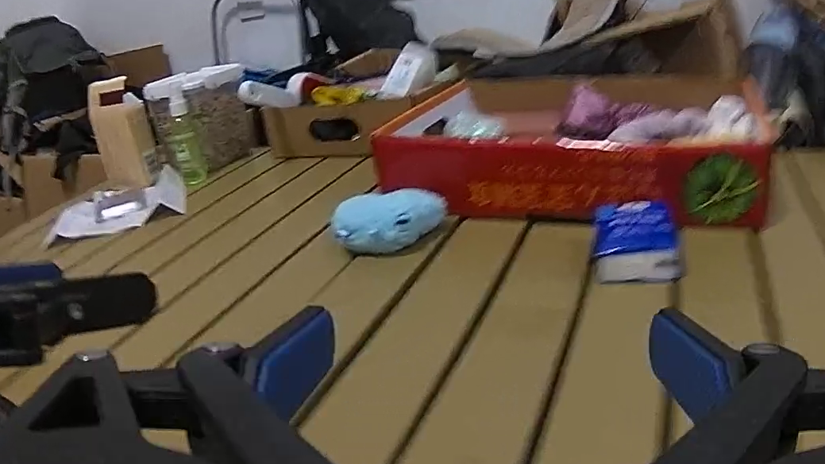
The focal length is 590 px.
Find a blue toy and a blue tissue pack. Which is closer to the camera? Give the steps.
Blue toy: pixel (379, 222), depth ≈ 43.0 cm
Blue tissue pack: pixel (635, 236), depth ≈ 38.0 cm
Comparison: 38.0 < 43.0
Closer to the camera: blue tissue pack
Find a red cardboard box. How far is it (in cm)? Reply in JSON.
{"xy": [525, 175], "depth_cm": 46.0}
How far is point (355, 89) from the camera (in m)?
0.69
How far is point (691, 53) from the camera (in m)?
0.75
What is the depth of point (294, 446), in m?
0.07
